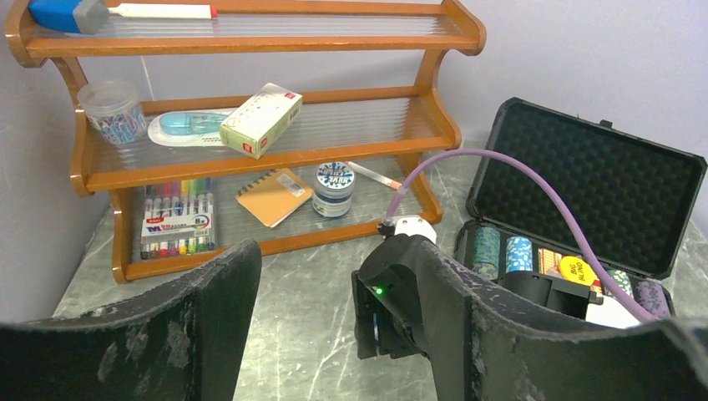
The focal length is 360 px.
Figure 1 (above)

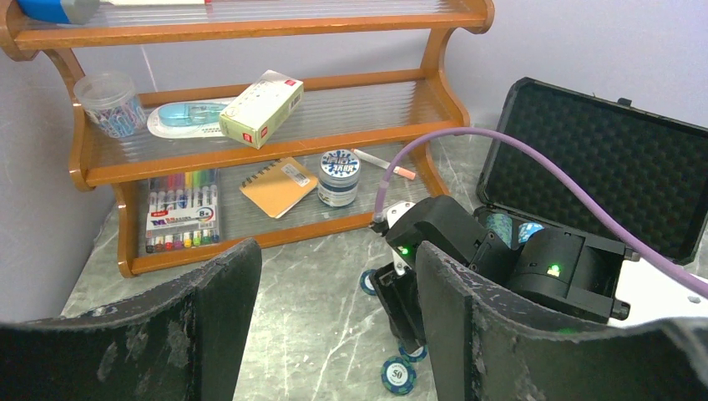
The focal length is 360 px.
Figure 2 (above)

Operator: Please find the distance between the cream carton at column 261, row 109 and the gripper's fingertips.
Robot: about 13.1 inches
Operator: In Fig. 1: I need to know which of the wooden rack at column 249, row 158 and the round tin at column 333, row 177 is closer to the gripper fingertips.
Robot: the wooden rack
